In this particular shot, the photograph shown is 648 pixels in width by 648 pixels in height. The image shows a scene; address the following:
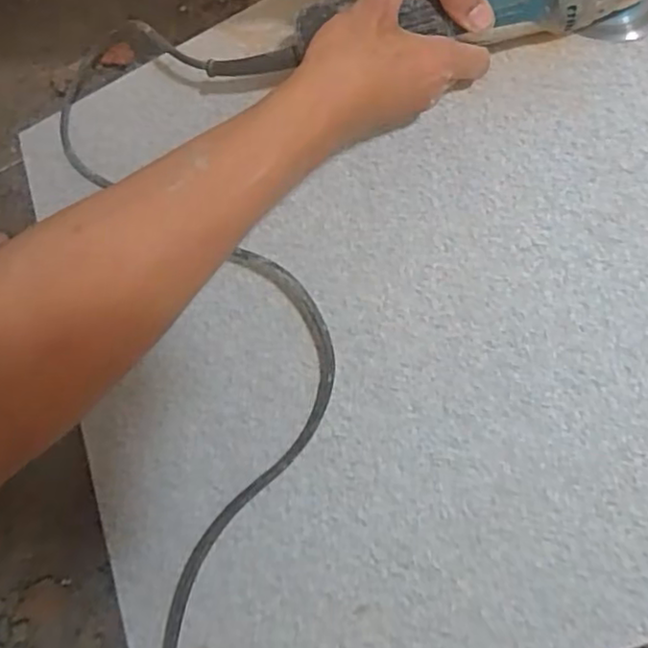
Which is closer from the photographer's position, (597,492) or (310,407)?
(597,492)

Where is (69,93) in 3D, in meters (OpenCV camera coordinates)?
(-0.231, -0.210, 0.565)

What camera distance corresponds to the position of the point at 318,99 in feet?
1.161

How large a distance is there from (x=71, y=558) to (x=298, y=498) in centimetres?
18.9

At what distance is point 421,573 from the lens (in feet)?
1.461

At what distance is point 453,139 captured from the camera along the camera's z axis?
450mm

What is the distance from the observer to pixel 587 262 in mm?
420

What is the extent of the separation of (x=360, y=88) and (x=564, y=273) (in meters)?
0.179

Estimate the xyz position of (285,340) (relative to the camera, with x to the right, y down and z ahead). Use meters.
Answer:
(-0.027, 0.005, 0.480)

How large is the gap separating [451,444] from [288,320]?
13.6cm

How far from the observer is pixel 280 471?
471mm

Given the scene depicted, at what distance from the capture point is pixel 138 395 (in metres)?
0.514

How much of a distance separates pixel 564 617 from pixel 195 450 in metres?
0.250

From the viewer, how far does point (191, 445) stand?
1.638ft

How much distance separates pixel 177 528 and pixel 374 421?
0.156 meters

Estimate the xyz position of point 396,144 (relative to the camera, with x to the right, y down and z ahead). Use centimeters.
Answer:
(5.3, -13.3, 46.2)

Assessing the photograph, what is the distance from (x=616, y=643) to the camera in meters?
0.411

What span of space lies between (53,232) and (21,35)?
382 millimetres

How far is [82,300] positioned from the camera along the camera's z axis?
31.4 cm
